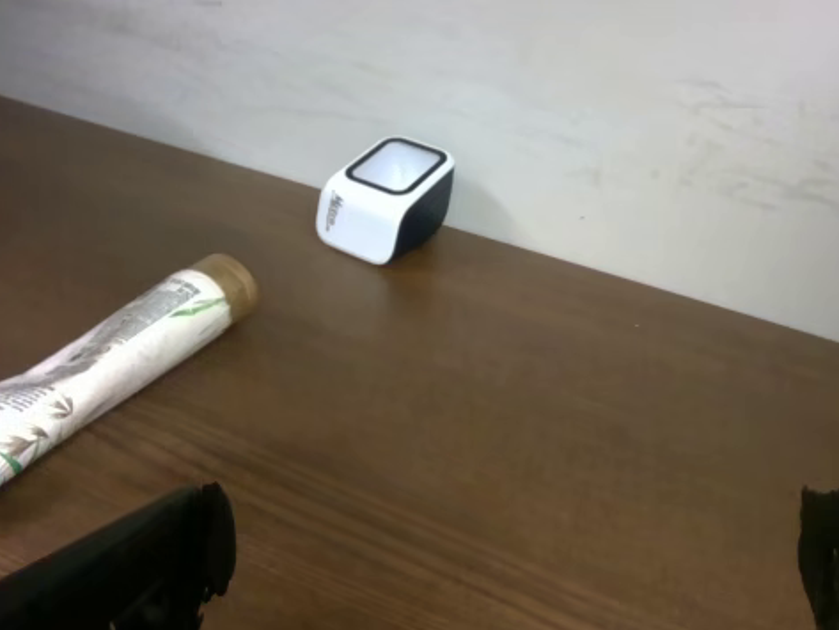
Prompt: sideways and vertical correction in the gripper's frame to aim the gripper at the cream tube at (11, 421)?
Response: left: 23.2 cm, down: 8.8 cm

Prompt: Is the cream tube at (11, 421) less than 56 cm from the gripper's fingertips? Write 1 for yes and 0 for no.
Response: 1

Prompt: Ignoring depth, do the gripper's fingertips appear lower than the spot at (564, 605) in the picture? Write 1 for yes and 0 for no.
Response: 0

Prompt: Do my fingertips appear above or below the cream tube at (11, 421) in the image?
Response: below

